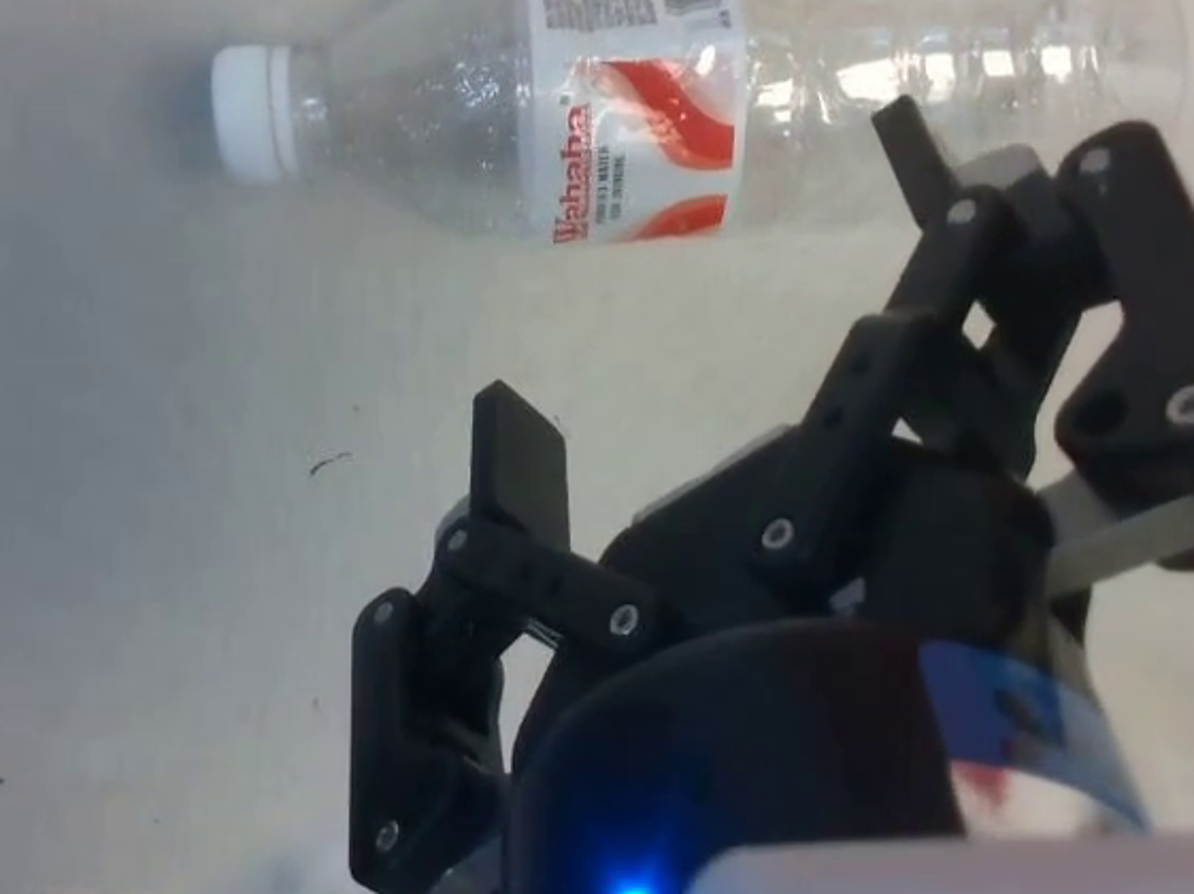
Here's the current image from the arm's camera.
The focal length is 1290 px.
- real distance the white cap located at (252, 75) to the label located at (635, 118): 4 inches
